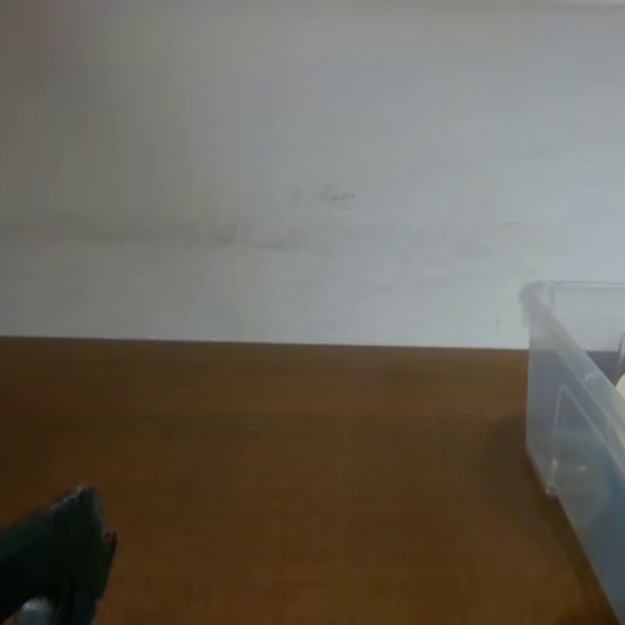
What's the range from the camera to the container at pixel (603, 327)? Round it.

The camera is separated from the container by 45 centimeters.

Is the container further left than the gripper is? Yes or no?

No.

